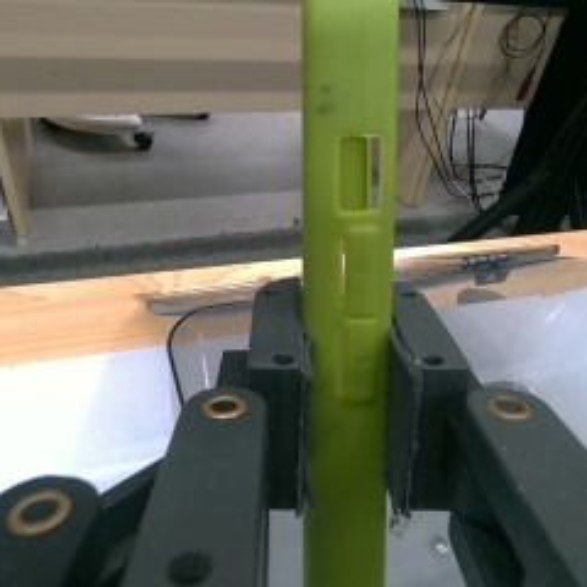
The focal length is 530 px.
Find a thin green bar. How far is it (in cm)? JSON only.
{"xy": [350, 28], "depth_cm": 8.1}
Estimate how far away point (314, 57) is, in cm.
8.3
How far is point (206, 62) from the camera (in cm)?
125.1
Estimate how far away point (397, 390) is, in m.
0.085
